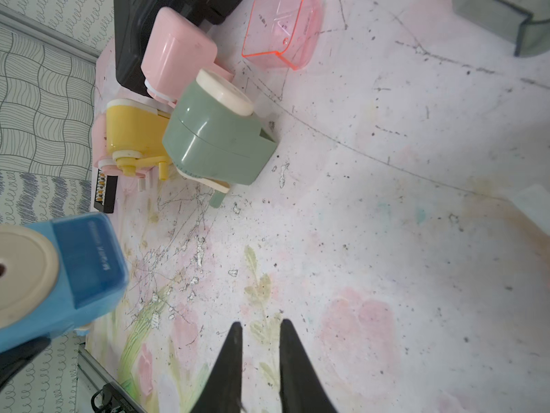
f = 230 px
distance from camera to the surface at [237, 307]: 23.9 cm
the surface at [195, 154] observed depth: 17.0 cm
the surface at [419, 58] depth from viewpoint: 15.6 cm
the surface at [30, 184] camera depth: 49.8 cm
estimated depth of the surface at [220, 371]: 6.8 cm
proximity winner the surface at [371, 218] vs the surface at [159, 54]: The surface at [371, 218]
3D dist the surface at [419, 58] to the surface at [30, 184]: 75.1 cm
